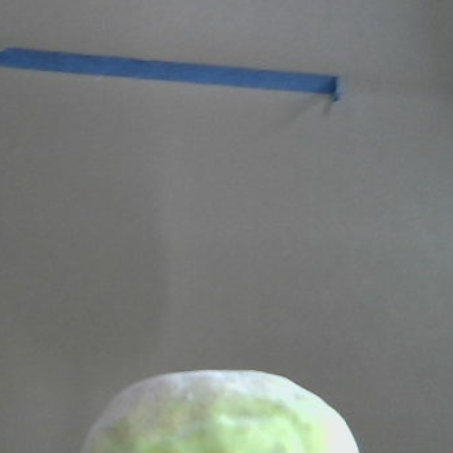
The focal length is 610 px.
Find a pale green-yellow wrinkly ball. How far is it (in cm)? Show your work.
Location: (194, 431)
Edge pixels: (90, 432), (350, 432)
Apparent size = 350 - 90 = 260 px
True size ≈ 7.6 cm
Distance from the camera = focal length * true size / apparent size = 610 * 7.6 / 260 = 17.8 cm
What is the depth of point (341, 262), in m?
0.303
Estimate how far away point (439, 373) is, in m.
0.302
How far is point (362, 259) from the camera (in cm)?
30.5
